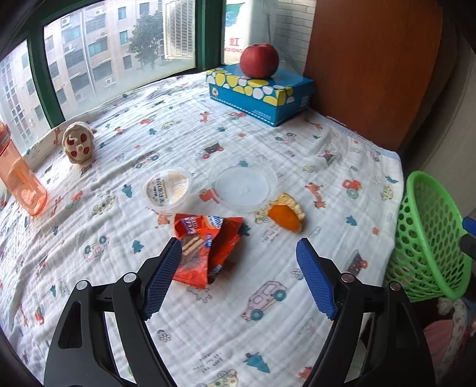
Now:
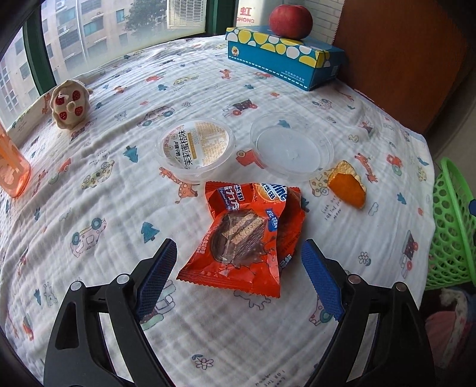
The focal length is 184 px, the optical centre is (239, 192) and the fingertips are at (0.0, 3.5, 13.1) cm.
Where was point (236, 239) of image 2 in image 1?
[185, 252]
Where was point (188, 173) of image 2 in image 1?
[161, 208]
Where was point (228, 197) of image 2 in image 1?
[187, 225]
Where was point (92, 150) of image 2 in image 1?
[99, 185]
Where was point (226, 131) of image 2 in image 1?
[188, 178]
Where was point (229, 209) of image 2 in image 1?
[189, 232]
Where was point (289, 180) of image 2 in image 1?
[237, 211]
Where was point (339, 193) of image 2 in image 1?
[276, 220]
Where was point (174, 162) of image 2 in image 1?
[152, 201]
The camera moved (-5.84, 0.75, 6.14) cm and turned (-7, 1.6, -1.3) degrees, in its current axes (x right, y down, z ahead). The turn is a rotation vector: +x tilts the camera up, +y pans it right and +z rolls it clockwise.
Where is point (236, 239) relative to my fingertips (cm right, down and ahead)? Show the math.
In image 1: (185, 252)
Lens distortion: too large to triangulate
Depth by eye ≈ 11.6 cm
Right of the camera = (x − centre x) × depth ÷ focal length = (236 − 239) × 11.6 ÷ 184 = -0.2 cm
Down from the camera = (y − centre y) × depth ÷ focal length = (239 − 192) × 11.6 ÷ 184 = 3.0 cm
Offset = (right, down, depth) − fingertips = (-0.2, 3.0, 11.6) − (0.0, 3.5, 13.1) = (-0.2, -0.5, -1.5) cm
Would the fingertips close on that exact spot? yes
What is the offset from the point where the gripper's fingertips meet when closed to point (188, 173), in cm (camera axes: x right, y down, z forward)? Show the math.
In image 1: (161, 208)
Lens distortion: too large to triangulate
Depth by eye ≈ 13.7 cm
Right of the camera = (x − centre x) × depth ÷ focal length = (188 − 239) × 13.7 ÷ 184 = -3.8 cm
Down from the camera = (y − centre y) × depth ÷ focal length = (173 − 192) × 13.7 ÷ 184 = -1.4 cm
Offset = (right, down, depth) − fingertips = (-3.8, -1.4, 13.7) − (0.0, 3.5, 13.1) = (-3.8, -4.9, 0.6) cm
Would the fingertips close on that exact spot? no
